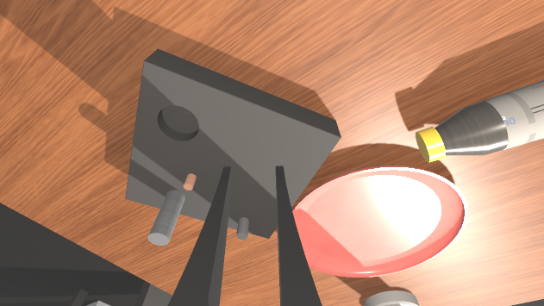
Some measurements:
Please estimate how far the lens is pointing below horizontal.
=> 53 degrees
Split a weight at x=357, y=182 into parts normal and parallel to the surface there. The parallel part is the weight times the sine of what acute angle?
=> 3 degrees
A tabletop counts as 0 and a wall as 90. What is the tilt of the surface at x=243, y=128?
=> 0 degrees
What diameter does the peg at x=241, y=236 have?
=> 12 mm
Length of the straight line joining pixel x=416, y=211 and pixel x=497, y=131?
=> 145 mm
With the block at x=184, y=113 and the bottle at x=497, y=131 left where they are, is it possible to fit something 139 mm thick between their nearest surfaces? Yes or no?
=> no
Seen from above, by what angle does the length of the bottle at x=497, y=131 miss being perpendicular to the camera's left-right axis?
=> 64 degrees
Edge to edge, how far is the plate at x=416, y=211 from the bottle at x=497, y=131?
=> 17 mm
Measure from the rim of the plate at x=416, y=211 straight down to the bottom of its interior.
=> 13 mm
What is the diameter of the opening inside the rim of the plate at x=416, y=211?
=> 207 mm
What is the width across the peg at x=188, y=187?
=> 9 mm
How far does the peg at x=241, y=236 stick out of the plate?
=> 21 mm
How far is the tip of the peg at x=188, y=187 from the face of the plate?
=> 14 mm
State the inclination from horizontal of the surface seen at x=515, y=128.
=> 21 degrees
